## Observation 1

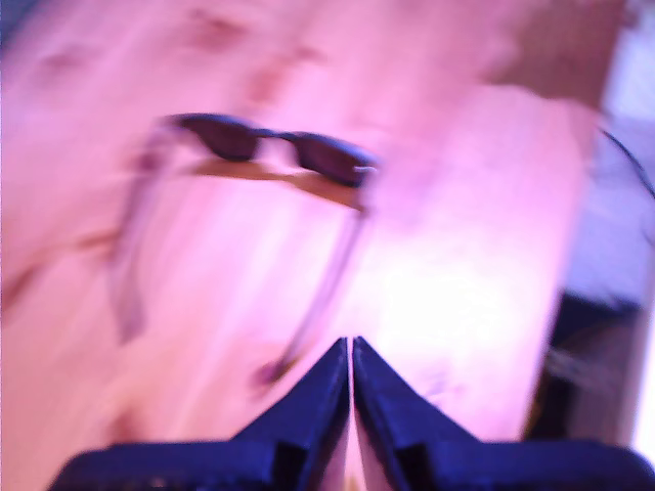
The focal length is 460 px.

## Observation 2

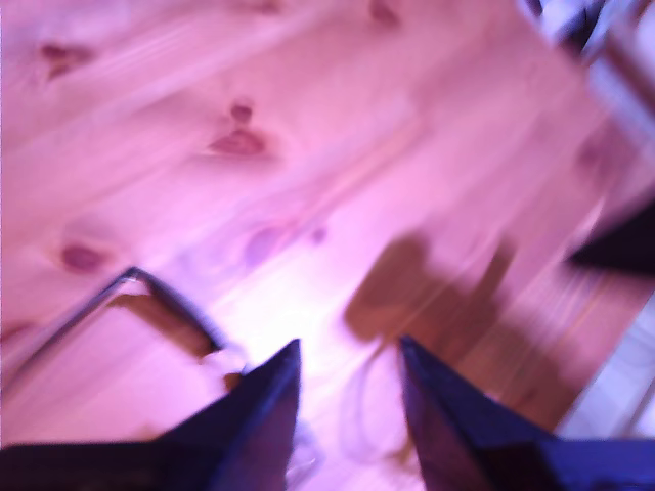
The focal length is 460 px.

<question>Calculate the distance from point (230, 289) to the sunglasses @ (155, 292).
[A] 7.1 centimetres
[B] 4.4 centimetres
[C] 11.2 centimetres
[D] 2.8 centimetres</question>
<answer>B</answer>
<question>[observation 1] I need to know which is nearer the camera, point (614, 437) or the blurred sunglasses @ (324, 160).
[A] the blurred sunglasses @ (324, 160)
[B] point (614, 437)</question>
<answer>B</answer>
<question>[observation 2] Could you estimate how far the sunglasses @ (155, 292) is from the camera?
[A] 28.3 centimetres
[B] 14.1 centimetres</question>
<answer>A</answer>
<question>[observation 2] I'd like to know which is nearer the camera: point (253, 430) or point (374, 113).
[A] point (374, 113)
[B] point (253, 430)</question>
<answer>B</answer>
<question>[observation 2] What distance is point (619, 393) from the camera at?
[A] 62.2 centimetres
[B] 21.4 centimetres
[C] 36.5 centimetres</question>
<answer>C</answer>
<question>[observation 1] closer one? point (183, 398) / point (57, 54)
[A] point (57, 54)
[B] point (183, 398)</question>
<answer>B</answer>
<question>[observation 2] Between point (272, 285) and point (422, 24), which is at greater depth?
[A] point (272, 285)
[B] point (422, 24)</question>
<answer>B</answer>
